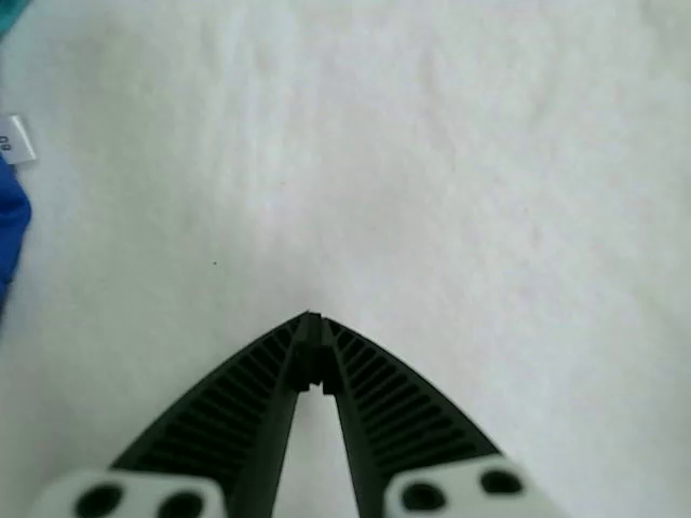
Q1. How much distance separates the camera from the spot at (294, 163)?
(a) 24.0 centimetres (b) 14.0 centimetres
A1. (b) 14.0 centimetres

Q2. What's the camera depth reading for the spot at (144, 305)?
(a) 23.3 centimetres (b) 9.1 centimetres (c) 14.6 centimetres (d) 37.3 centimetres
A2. (c) 14.6 centimetres

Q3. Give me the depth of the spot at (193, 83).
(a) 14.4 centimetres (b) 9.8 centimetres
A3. (a) 14.4 centimetres

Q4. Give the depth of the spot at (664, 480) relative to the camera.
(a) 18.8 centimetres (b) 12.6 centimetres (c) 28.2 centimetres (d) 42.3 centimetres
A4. (b) 12.6 centimetres

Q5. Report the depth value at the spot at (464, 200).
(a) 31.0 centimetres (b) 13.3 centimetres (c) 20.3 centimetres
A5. (b) 13.3 centimetres

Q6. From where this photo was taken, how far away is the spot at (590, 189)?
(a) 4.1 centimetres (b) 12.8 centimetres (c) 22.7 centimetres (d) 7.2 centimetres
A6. (b) 12.8 centimetres

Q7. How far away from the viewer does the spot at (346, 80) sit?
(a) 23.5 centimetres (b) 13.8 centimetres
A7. (b) 13.8 centimetres

